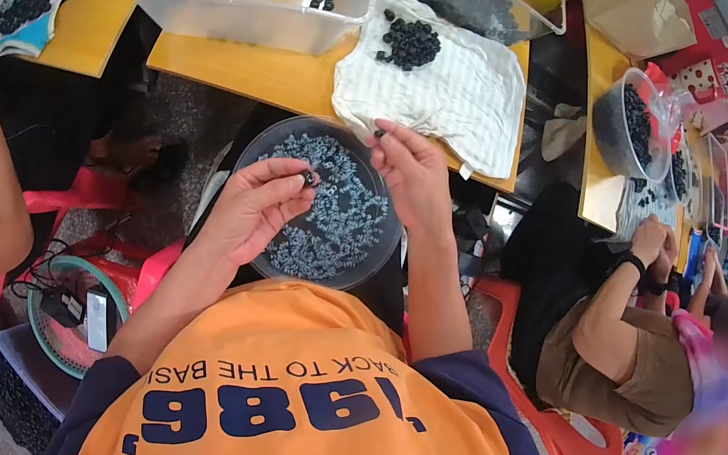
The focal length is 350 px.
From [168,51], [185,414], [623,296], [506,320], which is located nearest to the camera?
[185,414]

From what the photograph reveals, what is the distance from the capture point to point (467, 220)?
2.612 feet

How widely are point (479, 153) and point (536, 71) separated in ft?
2.891

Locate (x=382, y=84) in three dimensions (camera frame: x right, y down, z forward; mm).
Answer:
(27, -202, 464)

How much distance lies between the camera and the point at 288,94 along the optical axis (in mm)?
425

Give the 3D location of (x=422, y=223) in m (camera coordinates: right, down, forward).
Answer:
(0.064, -0.004, 0.377)

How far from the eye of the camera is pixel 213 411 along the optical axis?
20.8 centimetres

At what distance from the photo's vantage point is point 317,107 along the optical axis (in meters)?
0.435

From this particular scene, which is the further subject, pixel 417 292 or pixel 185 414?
pixel 417 292

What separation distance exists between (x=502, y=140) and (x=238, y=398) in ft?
1.712

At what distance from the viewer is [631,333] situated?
1.482 ft

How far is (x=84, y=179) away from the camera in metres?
0.504

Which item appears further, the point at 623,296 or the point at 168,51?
the point at 623,296

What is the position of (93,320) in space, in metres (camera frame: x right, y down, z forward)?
(-0.506, 0.197, 0.493)

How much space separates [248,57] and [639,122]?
777 mm

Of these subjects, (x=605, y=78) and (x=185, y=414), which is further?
(x=605, y=78)

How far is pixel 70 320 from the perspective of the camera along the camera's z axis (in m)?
0.471

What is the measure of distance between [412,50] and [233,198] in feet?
1.109

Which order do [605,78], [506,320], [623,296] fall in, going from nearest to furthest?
[623,296], [605,78], [506,320]

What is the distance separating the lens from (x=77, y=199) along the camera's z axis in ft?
1.600

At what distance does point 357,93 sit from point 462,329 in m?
0.349

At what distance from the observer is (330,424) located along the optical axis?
223 millimetres

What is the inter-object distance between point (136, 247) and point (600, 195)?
1098mm
